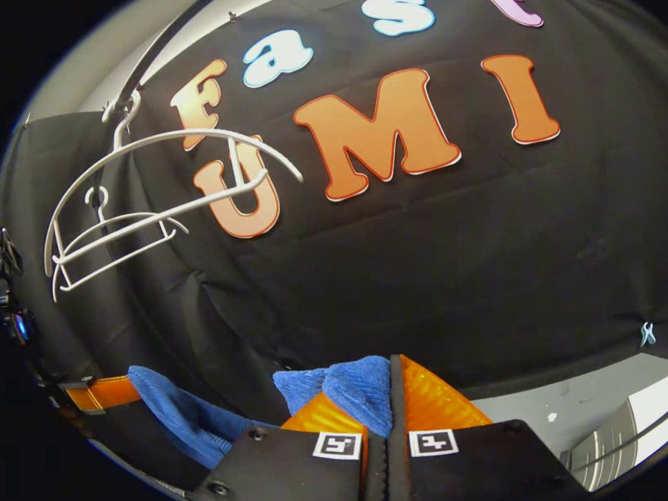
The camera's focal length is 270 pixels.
Identify whichever of the spot at (421, 385) and the spot at (564, 318) lies farther from the camera.
=> the spot at (564, 318)
What's the distance to the spot at (261, 228) from the camera position? No need to be exact. Spell it out.
=> seventy-seven centimetres
How far is the spot at (261, 228) to the spot at (312, 150)? No need to be exact. Spell it out.
=> twenty-nine centimetres
Let me know the depth of the spot at (388, 84). No need to be exact. Spell it out.
=> fifty-five centimetres
Calculate the distance from the spot at (485, 141) to the spot at (564, 318). No need to be exact. Spell it out.
=> sixty-nine centimetres
Find the depth of the spot at (485, 141). No need to be exact. Spell it out.
=> fifty-three centimetres
